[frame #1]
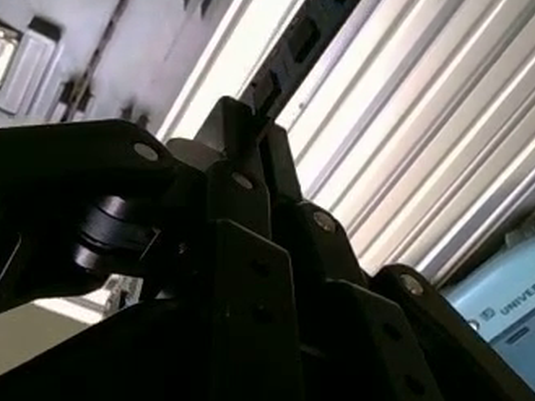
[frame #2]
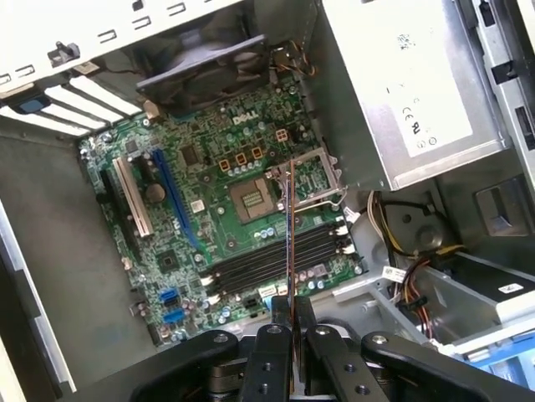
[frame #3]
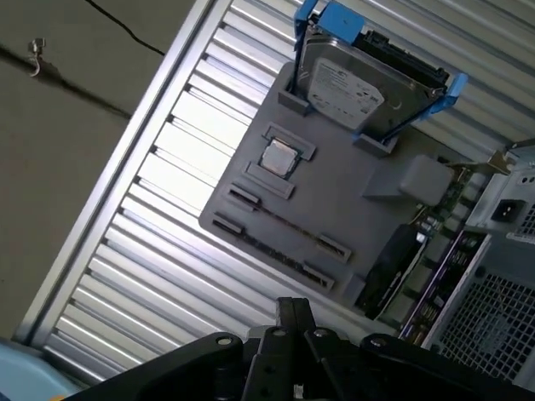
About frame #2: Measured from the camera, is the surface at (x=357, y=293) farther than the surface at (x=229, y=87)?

yes

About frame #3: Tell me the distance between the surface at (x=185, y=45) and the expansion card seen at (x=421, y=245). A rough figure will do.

13in

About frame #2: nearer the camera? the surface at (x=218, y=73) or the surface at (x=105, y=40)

the surface at (x=105, y=40)

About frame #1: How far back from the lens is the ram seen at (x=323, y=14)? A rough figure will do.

5in

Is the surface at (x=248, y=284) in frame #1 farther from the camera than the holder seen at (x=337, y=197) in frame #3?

no

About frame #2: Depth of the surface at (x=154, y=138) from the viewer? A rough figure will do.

14in

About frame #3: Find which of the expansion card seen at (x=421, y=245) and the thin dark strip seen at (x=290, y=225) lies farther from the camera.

the thin dark strip

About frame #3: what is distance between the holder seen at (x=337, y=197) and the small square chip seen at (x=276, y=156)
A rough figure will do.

3in

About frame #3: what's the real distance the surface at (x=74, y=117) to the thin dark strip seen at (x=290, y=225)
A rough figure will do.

44in

